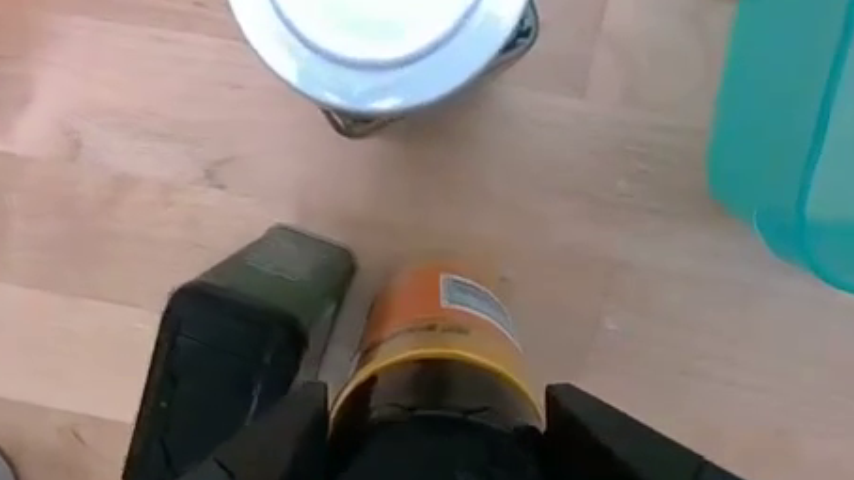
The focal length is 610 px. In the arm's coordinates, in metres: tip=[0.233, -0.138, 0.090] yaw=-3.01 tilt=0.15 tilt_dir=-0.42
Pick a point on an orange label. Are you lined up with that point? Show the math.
Orange label: pixel (437, 345)
Going straight down, the gripper lands at: (439, 403)
Error right in the picture ≈ -0.001 m
Error up in the picture ≈ 0.010 m
Picture right, in the arm's axes = (cos(yaw), sin(yaw)) = (cos(-3.01), sin(-3.01)) = (-0.991, -0.131)
Picture up, in the arm's axes = (-sin(yaw), cos(yaw)) = (0.131, -0.991)
Move = error right * picture right + error up * picture up = -0.001 * (-0.991, -0.131) + 0.010 * (0.131, -0.991) = (0.002, -0.010) m
Target = tip + move = (0.233, -0.138) + (0.002, -0.010) = (0.235, -0.148) m
Length of the move = sqrt(0.002^2 + (-0.010)^2) = 0.010 m
Lined up (within 0.02 m)? 0.010 < 0.02, so yes
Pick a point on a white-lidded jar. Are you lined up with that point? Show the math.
White-lidded jar: pixel (379, 17)
Going straight down, the gripper lands at: (439, 403)
Error right in the picture ≈ -0.010 m
Error up in the picture ≈ 0.062 m
Picture right, in the arm's axes = (cos(yaw), sin(yaw)) = (cos(-3.01), sin(-3.01)) = (-0.991, -0.131)
Picture up, in the arm's axes = (-sin(yaw), cos(yaw)) = (0.131, -0.991)
Move = error right * picture right + error up * picture up = -0.010 * (-0.991, -0.131) + 0.062 * (0.131, -0.991) = (0.018, -0.060) m
Target = tip + move = (0.233, -0.138) + (0.018, -0.060) = (0.251, -0.198) m
Length of the move = sqrt(0.018^2 + (-0.060)^2) = 0.063 m
Lined up (within 0.02 m)? 0.063 >= 0.02, so no
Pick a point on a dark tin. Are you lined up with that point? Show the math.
Dark tin: pixel (239, 364)
Going straight down, the gripper lands at: (439, 403)
Error right in the picture ≈ -0.042 m
Error up in the picture ≈ 0.000 m
Picture right, in the arm's axes = (cos(yaw), sin(yaw)) = (cos(-3.01), sin(-3.01)) = (-0.991, -0.131)
Picture up, in the arm's axes = (-sin(yaw), cos(yaw)) = (0.131, -0.991)
Move = error right * picture right + error up * picture up = -0.042 * (-0.991, -0.131) + 0.000 * (0.131, -0.991) = (0.042, 0.006) m
Target = tip + move = (0.233, -0.138) + (0.042, 0.006) = (0.275, -0.132) m
Length of the move = sqrt(0.042^2 + 0.006^2) = 0.042 m
Lined up (within 0.02 m)? 0.042 >= 0.02, so no
